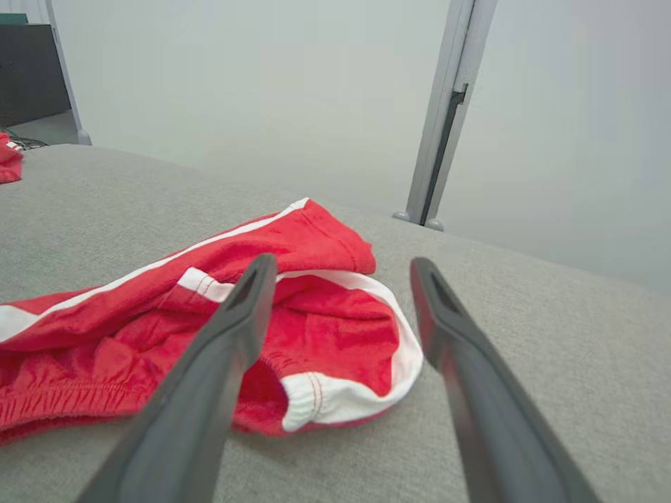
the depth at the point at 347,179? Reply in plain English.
I'd estimate 0.727 meters.
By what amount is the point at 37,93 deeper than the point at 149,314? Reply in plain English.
Around 1.507 meters, I think.
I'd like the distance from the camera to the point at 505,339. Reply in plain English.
I'd say 0.254 meters.
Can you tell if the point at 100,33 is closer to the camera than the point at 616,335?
No
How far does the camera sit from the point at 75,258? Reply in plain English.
Somewhere near 0.288 meters.
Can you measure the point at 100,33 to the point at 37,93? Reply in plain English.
I get 1.374 meters.
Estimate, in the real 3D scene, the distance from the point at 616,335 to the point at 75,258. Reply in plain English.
It's about 0.461 meters.
